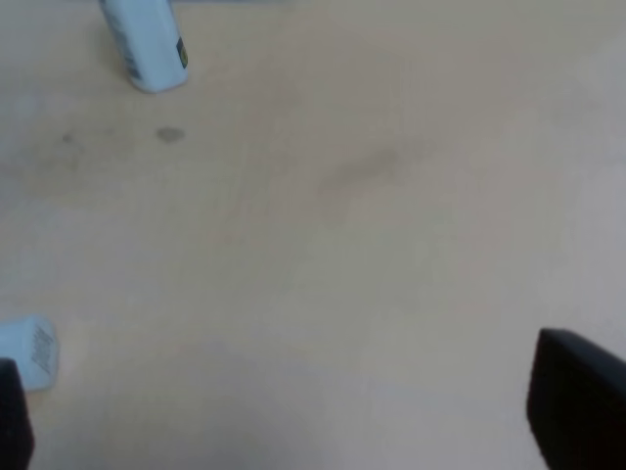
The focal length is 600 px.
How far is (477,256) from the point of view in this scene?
42.5 cm

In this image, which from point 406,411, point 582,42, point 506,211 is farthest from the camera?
point 582,42

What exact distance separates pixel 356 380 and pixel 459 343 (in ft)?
0.233

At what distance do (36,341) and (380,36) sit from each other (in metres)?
0.397

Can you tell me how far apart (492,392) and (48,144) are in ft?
1.346

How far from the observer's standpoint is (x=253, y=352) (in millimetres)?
395

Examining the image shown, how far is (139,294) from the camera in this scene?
427mm

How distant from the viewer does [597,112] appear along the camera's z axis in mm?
496

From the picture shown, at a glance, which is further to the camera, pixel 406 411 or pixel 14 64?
pixel 14 64

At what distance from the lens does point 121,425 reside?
37.4 centimetres

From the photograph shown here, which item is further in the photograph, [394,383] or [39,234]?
[39,234]

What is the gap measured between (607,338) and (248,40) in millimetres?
410

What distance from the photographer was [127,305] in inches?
16.65

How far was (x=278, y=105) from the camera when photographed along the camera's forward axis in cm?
52.8

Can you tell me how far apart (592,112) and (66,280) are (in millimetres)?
433

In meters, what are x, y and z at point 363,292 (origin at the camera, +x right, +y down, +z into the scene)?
(0.031, 0.031, 0.415)

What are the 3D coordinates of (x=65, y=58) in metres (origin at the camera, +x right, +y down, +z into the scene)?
(-0.245, -0.183, 0.586)

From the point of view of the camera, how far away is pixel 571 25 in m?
0.559

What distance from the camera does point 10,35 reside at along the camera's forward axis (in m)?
0.613

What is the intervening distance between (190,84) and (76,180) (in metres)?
0.136

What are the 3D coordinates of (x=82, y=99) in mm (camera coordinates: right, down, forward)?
(-215, -135, 550)

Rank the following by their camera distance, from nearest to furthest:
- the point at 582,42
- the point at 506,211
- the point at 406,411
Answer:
the point at 406,411, the point at 506,211, the point at 582,42

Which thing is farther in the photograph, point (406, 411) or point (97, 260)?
point (97, 260)
